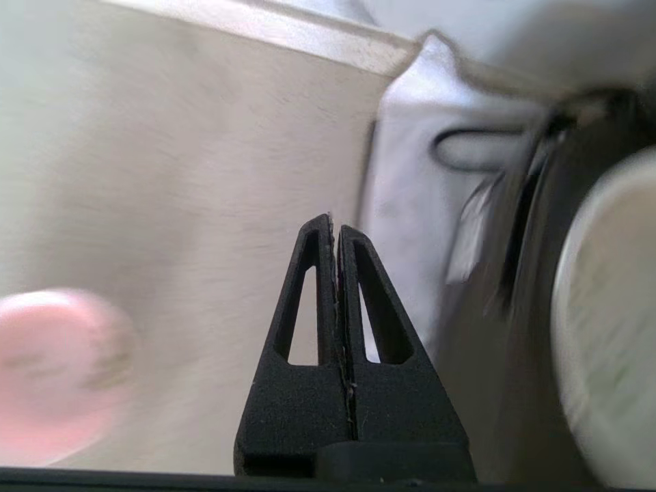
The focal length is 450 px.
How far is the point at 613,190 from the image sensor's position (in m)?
0.287

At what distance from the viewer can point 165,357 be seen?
35.7 centimetres

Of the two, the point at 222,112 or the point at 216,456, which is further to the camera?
the point at 222,112

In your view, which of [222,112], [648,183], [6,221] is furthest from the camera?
[222,112]

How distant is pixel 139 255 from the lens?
36.9 cm

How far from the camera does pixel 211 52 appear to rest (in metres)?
0.427

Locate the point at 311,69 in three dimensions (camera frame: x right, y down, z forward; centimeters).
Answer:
(-1.7, -17.8, 45.1)

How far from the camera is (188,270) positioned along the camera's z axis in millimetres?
377

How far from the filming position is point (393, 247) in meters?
0.418

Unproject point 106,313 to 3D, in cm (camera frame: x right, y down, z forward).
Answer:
(-18.0, 5.5, 34.7)

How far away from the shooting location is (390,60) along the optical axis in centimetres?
47.4

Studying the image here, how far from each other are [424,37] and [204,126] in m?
0.237

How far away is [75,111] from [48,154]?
0.152 feet

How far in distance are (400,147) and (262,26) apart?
186mm

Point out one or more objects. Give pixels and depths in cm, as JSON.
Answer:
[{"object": "pink bowl", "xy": [37, 372], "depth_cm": 33.0}]

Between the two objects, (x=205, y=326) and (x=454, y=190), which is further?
(x=454, y=190)

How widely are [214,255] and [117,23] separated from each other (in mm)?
243

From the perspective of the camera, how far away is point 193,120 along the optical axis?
407 mm
